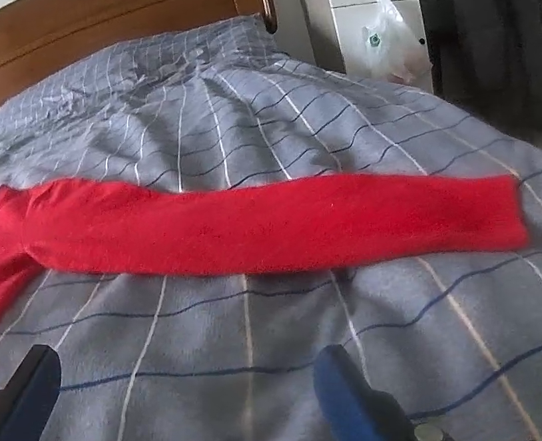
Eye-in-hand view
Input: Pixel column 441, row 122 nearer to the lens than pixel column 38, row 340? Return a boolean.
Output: false
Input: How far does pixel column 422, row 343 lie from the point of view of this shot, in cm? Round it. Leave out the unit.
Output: 16
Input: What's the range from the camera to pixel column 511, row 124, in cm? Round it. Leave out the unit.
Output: 144
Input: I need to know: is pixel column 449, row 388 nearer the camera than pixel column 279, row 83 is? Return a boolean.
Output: true
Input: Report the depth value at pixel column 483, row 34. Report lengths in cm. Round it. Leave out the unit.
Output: 134
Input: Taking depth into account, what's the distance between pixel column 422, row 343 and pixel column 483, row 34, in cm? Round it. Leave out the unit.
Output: 162
